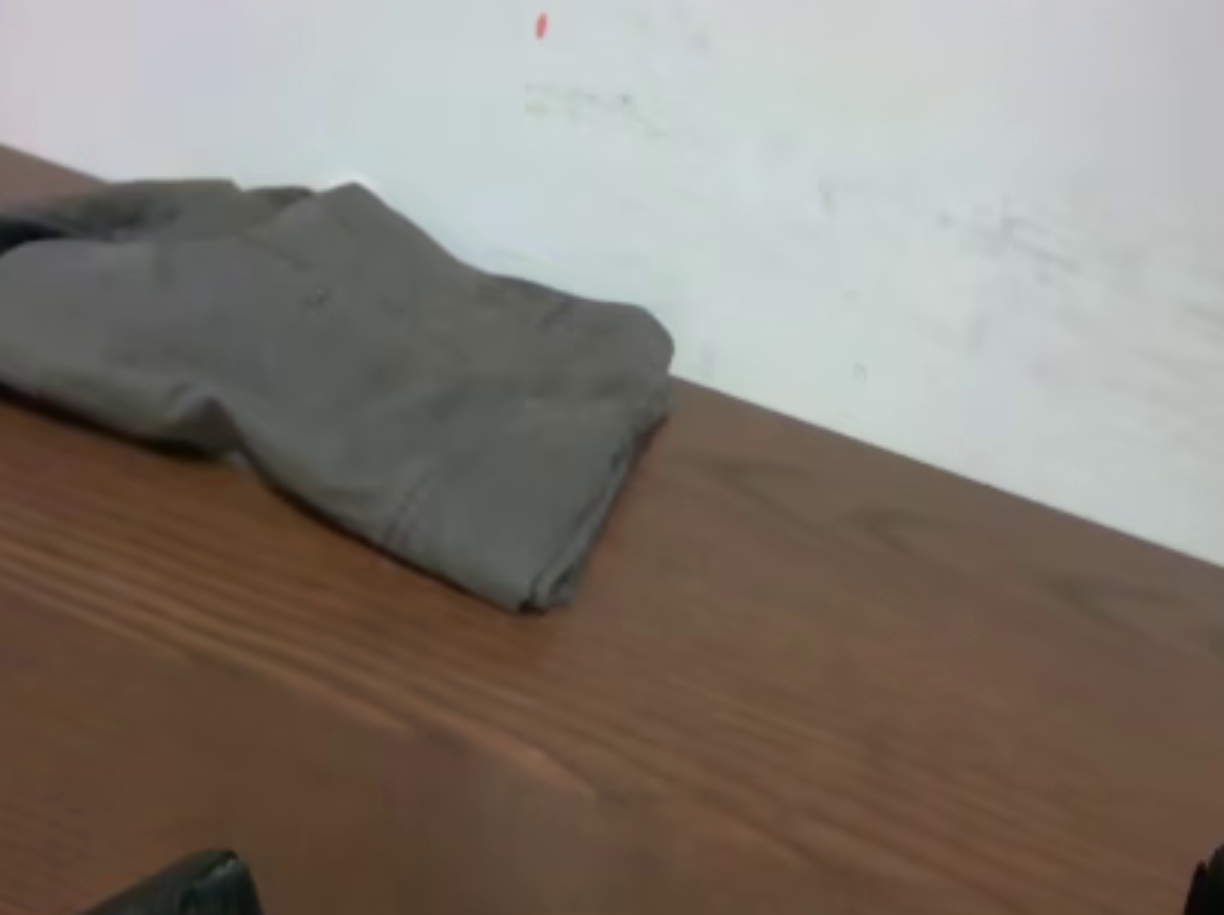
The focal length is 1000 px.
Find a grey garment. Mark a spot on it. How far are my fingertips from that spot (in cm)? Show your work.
Where the fingertips would meet: pixel (716, 899), depth ~ 9.5 cm
Grey garment: pixel (254, 321), depth ~ 42.7 cm
Ahead = object depth - fingertip depth = 42.7 - 9.5 = 33.2 cm
Right of the fingertips ~ -20.3 cm
Down from the fingertips ~ -13.2 cm
Total distance = sqrt(ahead**2 + right**2 + down**2) = sqrt(33.2**2 + (-20.3)**2 + (-13.2)**2) = 41.1 cm
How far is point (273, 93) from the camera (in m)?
0.56
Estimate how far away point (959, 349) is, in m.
0.58
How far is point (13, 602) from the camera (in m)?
0.31
